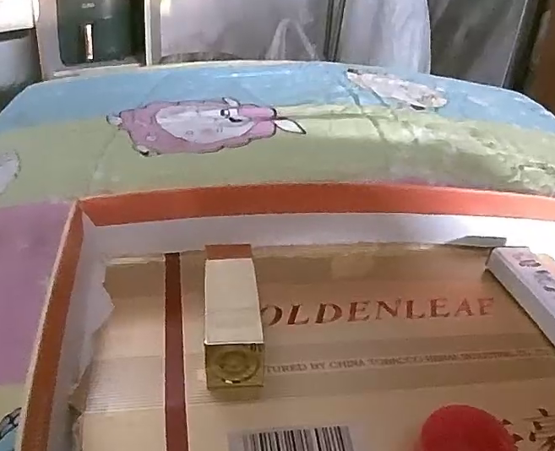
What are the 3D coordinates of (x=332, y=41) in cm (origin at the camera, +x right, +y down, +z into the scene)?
(19.1, -66.8, 176.8)

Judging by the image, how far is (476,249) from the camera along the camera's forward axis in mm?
238

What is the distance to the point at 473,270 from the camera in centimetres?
22.4

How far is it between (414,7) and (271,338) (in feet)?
4.225

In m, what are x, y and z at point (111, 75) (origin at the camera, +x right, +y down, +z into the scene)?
(-0.155, -0.154, 0.475)

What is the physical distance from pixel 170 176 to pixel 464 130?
0.237 meters

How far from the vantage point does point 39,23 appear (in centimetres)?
137.4

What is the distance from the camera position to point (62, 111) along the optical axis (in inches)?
15.39

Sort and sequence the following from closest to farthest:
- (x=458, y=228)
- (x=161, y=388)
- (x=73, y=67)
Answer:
(x=161, y=388), (x=458, y=228), (x=73, y=67)

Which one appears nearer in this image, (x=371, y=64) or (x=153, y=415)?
(x=153, y=415)

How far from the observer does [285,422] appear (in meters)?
0.146

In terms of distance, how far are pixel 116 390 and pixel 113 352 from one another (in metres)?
0.018

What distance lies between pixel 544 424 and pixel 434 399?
4.2cm

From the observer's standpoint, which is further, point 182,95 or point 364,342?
point 182,95

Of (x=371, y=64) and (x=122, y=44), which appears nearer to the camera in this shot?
(x=371, y=64)

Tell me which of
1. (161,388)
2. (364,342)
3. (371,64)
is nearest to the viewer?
(161,388)

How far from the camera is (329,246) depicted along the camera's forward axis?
0.742 feet

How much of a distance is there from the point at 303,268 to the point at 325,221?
0.023m

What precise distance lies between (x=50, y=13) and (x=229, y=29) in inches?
27.66

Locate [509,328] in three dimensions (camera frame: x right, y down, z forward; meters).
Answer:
(0.094, 0.037, 0.192)

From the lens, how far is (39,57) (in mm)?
1422

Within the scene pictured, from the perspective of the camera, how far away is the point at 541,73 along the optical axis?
97.1 centimetres

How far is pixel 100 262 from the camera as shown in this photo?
206 mm
